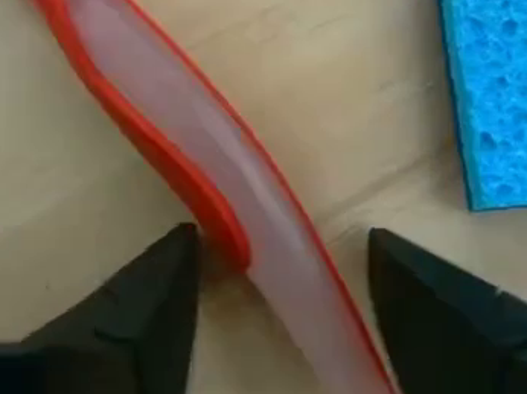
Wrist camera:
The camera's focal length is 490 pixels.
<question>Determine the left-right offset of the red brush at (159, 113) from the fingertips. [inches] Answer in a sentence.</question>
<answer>The TCP must translate sideways to align with the red brush at (159, 113), by 1.0 in to the left.</answer>
